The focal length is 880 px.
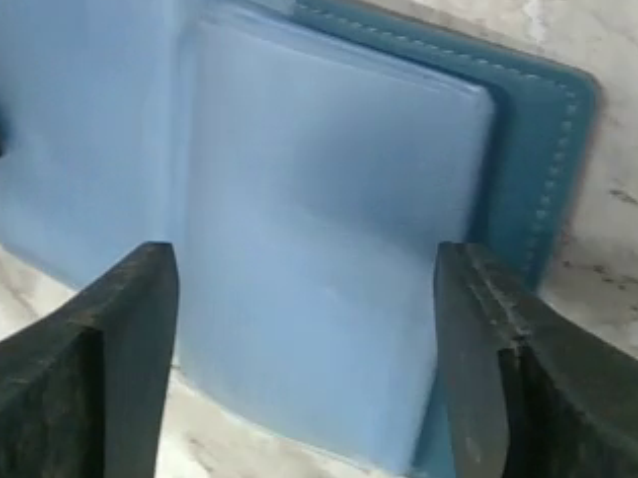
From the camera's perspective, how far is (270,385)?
20.7 cm

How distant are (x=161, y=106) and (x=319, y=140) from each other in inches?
1.71

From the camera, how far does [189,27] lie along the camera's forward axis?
17.9cm

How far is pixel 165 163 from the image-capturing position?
20.0 cm

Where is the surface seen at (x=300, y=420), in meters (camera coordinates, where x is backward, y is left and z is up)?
(-0.207, 0.004, -0.041)

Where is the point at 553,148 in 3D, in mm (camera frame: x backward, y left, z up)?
(-152, -41, 16)

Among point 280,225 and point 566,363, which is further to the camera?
point 280,225

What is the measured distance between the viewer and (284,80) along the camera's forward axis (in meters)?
0.17

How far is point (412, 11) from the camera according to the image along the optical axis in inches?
6.17

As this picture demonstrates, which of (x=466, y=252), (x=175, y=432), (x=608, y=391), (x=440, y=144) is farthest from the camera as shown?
(x=175, y=432)

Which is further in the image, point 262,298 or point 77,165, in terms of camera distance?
point 77,165

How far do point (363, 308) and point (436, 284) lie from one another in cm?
2.2

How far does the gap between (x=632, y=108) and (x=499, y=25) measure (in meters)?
0.03

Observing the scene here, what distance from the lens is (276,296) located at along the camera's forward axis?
193 millimetres

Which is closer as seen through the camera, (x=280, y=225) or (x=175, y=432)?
(x=280, y=225)

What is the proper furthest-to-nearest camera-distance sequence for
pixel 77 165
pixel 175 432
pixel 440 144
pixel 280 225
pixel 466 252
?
1. pixel 175 432
2. pixel 77 165
3. pixel 280 225
4. pixel 440 144
5. pixel 466 252

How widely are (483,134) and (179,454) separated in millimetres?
149

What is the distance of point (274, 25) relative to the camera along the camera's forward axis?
16.8 cm

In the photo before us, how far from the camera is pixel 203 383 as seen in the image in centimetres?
22.1

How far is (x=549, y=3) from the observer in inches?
5.59

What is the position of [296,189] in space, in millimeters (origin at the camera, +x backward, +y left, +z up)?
(-177, 4, 10)

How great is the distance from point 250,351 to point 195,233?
30 mm

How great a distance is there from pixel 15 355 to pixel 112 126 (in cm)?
11.4
